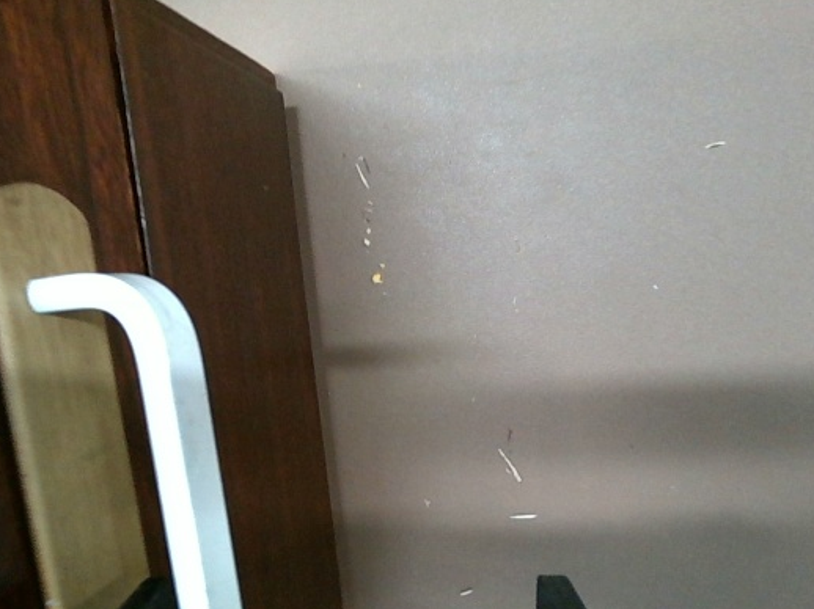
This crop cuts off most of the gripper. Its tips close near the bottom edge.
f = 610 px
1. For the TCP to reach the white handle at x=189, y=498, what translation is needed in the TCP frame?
Left: 33 mm, then up: 37 mm, then back: 34 mm.
